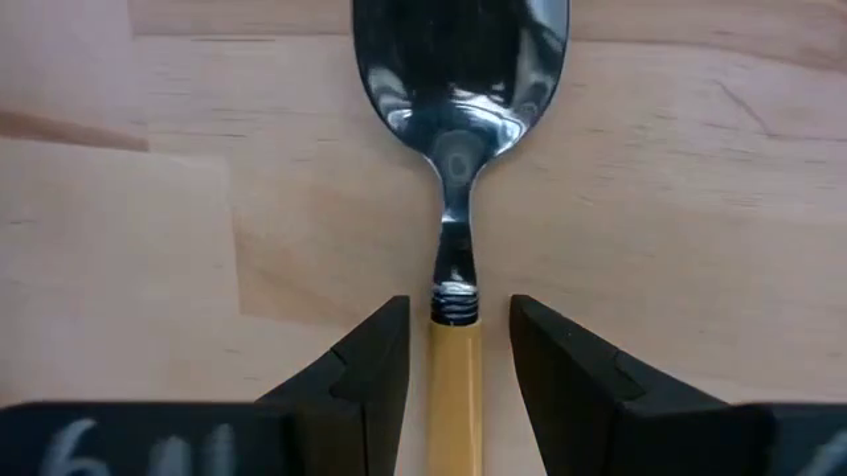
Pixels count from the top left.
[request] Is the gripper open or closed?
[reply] The gripper is open.
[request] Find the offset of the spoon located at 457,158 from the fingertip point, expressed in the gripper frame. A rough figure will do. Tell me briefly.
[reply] Should be 0 cm to the left, 4 cm up and 0 cm back.
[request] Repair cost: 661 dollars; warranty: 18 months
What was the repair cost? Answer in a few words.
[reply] 661 dollars
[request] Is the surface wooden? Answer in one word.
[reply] Yes
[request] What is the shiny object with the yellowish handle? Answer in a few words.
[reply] A metal spoon
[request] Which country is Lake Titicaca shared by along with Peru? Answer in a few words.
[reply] Bolivia
